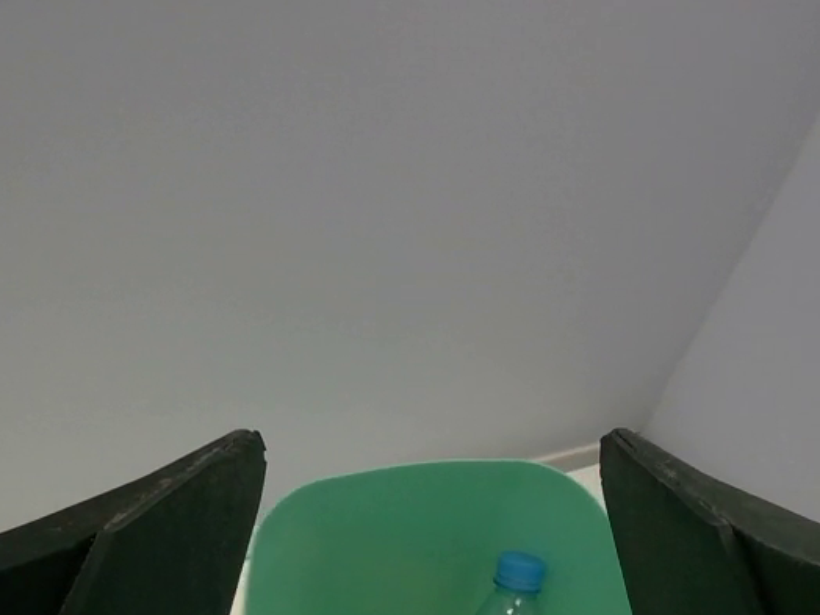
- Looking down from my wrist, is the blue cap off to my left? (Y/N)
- N
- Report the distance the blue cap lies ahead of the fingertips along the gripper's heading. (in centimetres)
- 6.8 centimetres
